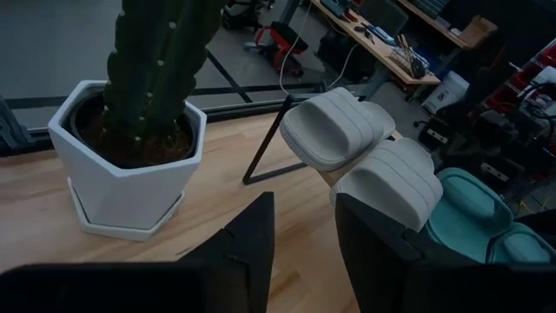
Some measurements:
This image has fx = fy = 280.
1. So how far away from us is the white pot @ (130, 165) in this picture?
10.7 inches
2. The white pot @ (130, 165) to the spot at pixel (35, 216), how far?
5.7 inches
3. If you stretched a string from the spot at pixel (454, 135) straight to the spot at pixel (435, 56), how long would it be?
163.6 inches
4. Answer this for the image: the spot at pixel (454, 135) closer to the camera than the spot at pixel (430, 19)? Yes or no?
yes
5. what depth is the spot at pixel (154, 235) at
14.2 inches
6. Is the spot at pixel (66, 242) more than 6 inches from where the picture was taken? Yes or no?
yes
